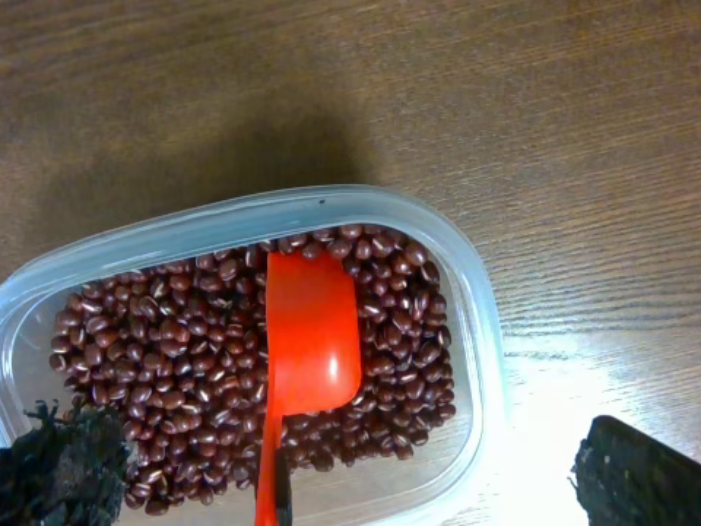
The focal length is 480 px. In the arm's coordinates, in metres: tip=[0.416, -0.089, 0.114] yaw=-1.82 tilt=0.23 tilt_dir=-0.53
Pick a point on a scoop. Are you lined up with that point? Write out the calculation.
Scoop: pixel (313, 341)
Going straight down, the gripper lands at: (349, 337)
Gap right in the image ≈ -0.010 m
Gap up in the image ≈ 0.000 m
Image right, in the arm's axes = (cos(yaw), sin(yaw)) = (cos(-1.82), sin(-1.82)) = (-0.247, -0.969)
Image up, in the arm's axes = (-sin(yaw), cos(yaw)) = (0.969, -0.247)
Move = gap right · image right + gap up · image up = -0.010 · (-0.247, -0.969) + 0.000 · (0.969, -0.247) = (0.002, 0.010) m
Target = tip + move = (0.416, -0.089) + (0.002, 0.010) = (0.418, -0.079) m
Distance to move = √(0.002² + 0.010²) = 0.010 m
Lined up (within 0.02 m)? 0.010 < 0.02, so yes
